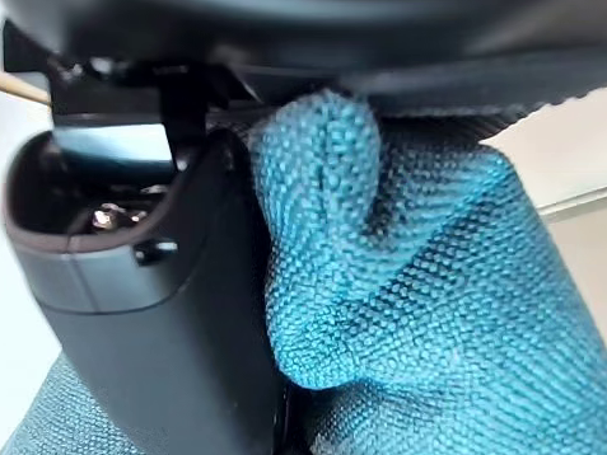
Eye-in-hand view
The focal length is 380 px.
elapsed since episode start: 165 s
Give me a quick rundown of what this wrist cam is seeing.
Close-up of black gripper hardware against a blue woven fabric that is bunched into folds. The fabric fills much of the right side and also shows at the lower left. The background is pale and mostly plain.
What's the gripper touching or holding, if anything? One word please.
Cloth
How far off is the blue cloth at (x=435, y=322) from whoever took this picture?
5.7 cm
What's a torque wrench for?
It tightens a bolt or nut to a specific torque so it's neither too loose nor overtightened.
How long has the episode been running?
The episode has been running for 165 seconds.
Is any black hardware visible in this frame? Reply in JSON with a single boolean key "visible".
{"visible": true}
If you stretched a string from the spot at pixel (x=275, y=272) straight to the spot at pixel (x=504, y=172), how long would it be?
4.0 cm
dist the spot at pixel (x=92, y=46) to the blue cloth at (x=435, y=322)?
6.2 cm
